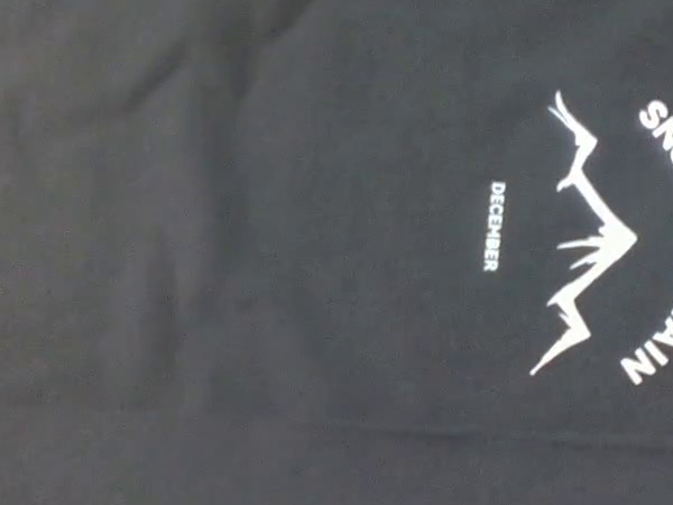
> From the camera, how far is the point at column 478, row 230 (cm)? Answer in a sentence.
The distance from the camera to the point at column 478, row 230 is 32.3 cm.
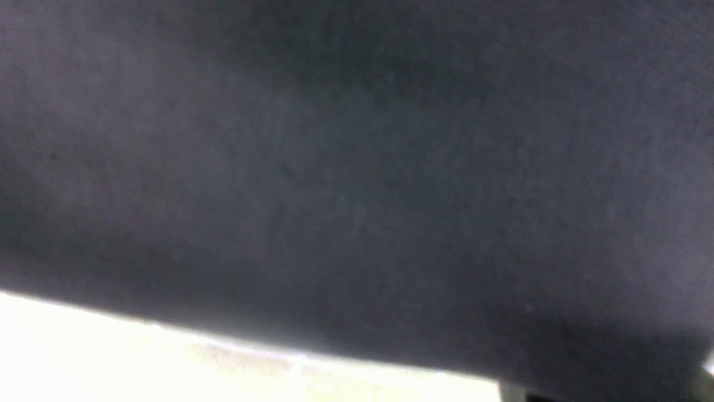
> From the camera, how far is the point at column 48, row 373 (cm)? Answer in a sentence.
The distance from the camera to the point at column 48, row 373 is 18.0 cm.
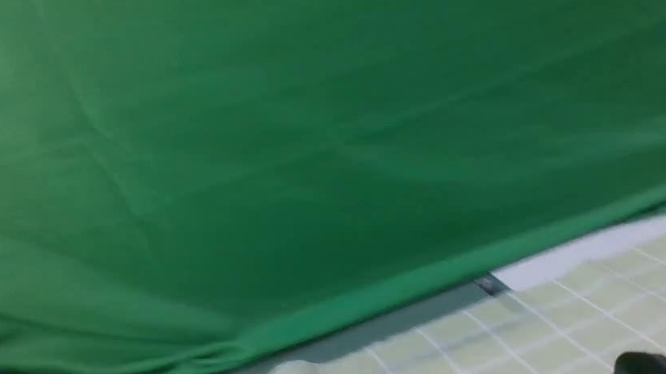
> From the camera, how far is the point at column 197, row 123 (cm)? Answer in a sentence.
The distance from the camera to the point at column 197, row 123 is 59.2 cm.
